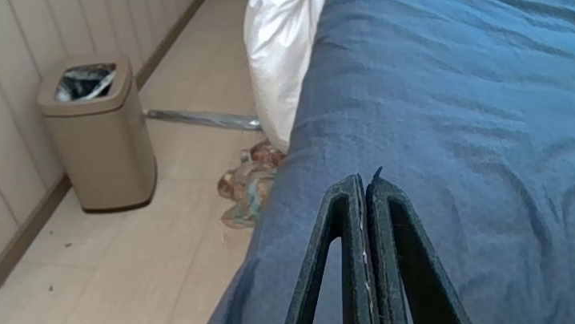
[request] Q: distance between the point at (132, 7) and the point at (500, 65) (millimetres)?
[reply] Roughly 1109 millimetres
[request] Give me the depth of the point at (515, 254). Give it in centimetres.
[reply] Roughly 33.1 centimetres
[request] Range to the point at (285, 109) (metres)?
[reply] Roughly 0.973 metres
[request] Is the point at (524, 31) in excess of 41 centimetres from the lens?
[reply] Yes
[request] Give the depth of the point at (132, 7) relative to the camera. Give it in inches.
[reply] Roughly 54.2 inches
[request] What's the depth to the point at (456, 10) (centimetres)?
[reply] Roughly 58.0 centimetres
